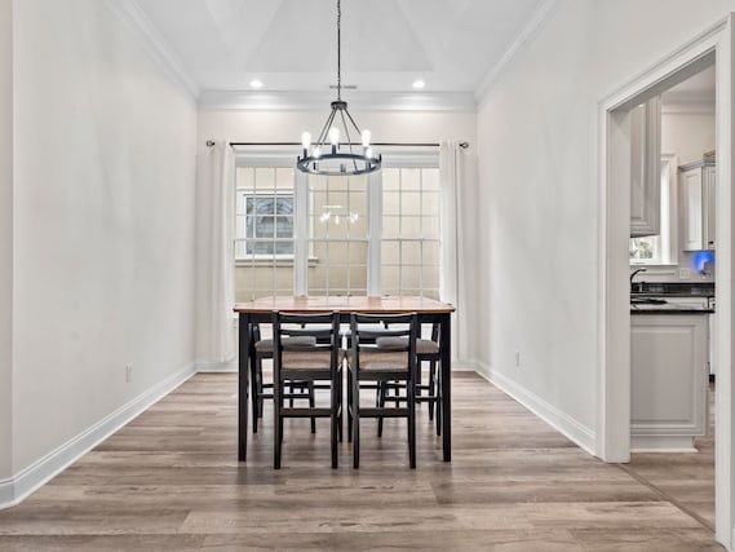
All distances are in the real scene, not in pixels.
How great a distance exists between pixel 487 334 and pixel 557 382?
6.13ft

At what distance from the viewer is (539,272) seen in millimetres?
4310

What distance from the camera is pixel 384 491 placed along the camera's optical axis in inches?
111

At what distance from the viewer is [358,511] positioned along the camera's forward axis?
2578mm

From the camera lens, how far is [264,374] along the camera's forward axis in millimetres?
5901

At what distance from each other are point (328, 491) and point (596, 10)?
10.5 feet

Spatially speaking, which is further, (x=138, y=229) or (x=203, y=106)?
(x=203, y=106)

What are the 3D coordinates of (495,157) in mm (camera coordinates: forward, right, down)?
(5548, 1275, -1188)

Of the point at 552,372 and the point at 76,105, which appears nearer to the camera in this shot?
the point at 76,105

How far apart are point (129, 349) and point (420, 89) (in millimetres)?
4001

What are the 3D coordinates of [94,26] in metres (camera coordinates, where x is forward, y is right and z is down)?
(3.42, -1.72, -1.57)

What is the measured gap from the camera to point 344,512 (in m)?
2.56

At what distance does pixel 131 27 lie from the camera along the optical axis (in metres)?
4.02

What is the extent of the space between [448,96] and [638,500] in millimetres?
4623

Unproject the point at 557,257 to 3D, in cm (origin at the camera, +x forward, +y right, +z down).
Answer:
(395, 134, -13)

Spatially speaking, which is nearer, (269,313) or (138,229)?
(269,313)

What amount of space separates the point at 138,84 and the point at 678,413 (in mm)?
4412

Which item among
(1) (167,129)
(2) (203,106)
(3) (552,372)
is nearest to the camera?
(3) (552,372)

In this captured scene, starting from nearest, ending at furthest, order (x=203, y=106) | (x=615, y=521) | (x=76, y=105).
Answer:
(x=615, y=521), (x=76, y=105), (x=203, y=106)

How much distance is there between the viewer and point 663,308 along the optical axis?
3423 millimetres

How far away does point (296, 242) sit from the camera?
245 inches

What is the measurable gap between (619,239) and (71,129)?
127 inches

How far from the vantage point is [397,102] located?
613 centimetres
